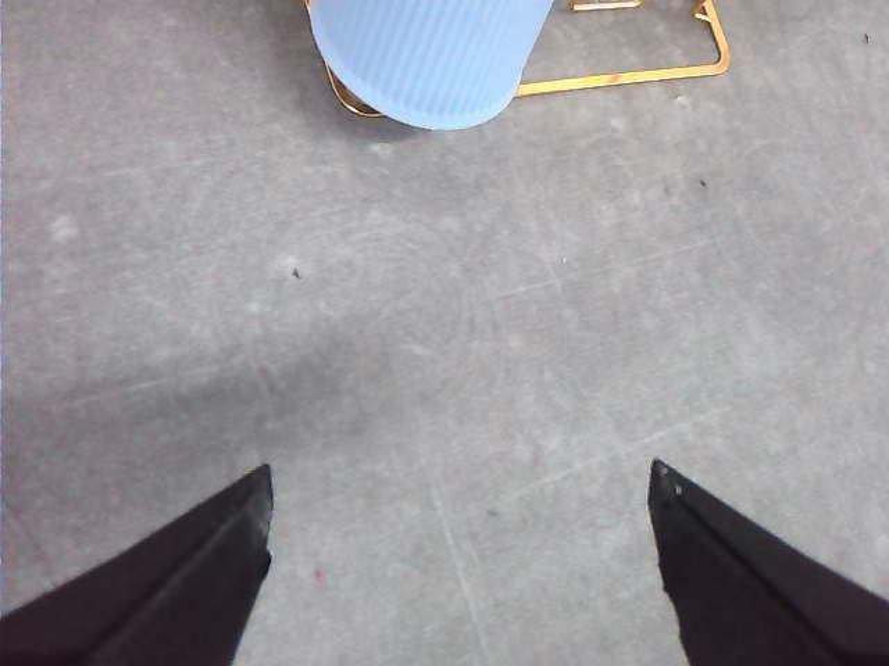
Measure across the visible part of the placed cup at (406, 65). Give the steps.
True span ≈ 7.3 cm
Opposite edges: (325, 65), (525, 65)
Span in pixels = 525 - 325 = 200 px
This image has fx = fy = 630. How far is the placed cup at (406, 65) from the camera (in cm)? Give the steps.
Distance = focal length × true span / span in pixels = 630 × 7.3 / 200 = 23.0 cm
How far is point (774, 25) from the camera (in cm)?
38.9
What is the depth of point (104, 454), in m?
0.21
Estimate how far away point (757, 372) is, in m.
0.32
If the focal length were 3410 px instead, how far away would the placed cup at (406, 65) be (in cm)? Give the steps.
Distance = focal length × true span / span in pixels = 3410 × 7.3 / 200 = 124.5 cm
